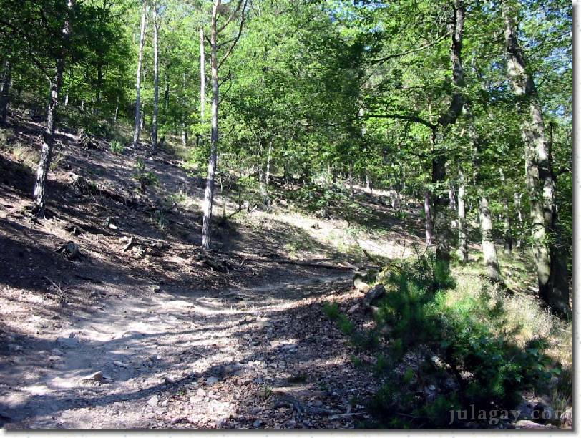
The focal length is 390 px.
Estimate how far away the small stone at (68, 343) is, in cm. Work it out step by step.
Edges: (56, 341), (80, 342)
Real size: about 38.7 cm
Size in the image = sqrt((80 - 56)^2 + (342 - 341)^2) = 24 px
Distance from the camera = focal length * real size / size in the image = 390 * 38.7 / 24 = 628.9 cm
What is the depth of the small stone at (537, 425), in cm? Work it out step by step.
Edges: (514, 426), (556, 426)
Real size: about 36.1 cm
Size in the image = 556 - 514 = 42 px
Distance from the camera = focal length * real size / size in the image = 390 * 36.1 / 42 = 335.2 cm
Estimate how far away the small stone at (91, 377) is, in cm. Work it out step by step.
Edges: (81, 378), (103, 378)
Real size: about 28.3 cm
Size in the image = 103 - 81 = 22 px
Distance from the camera = focal length * real size / size in the image = 390 * 28.3 / 22 = 501.7 cm
